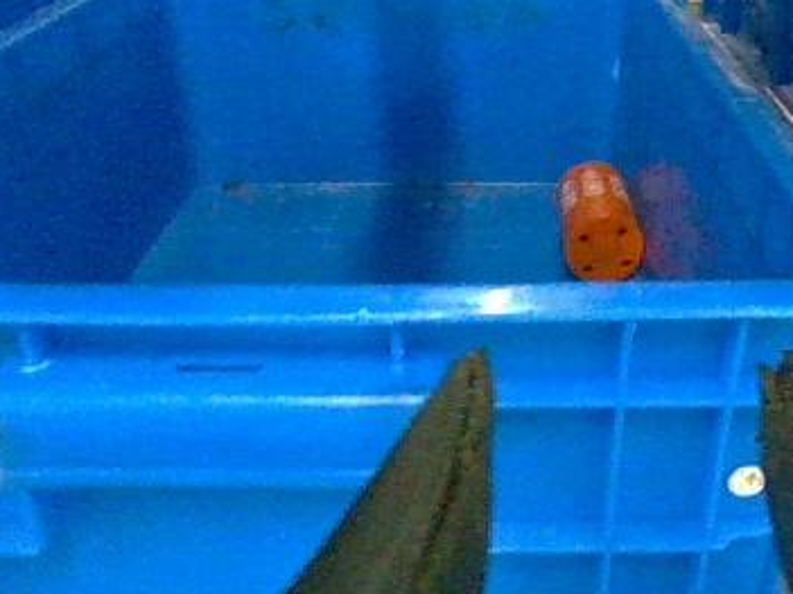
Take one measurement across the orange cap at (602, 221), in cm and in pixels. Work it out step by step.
True size ≈ 3.9 cm
Opposite edges: (564, 226), (635, 217)
Size in the image = √((635 − 564)² + (226 − 217)²) = 72 px
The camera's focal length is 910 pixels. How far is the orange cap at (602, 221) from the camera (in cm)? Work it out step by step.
Depth = focal length × true size / size in the image = 910 × 3.9 / 72 = 49.3 cm
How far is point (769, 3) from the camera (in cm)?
81.7
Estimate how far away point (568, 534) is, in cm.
22.7
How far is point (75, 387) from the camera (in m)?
0.198
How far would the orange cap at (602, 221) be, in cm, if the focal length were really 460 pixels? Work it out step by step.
Depth = focal length × true size / size in the image = 460 × 3.9 / 72 = 24.9 cm
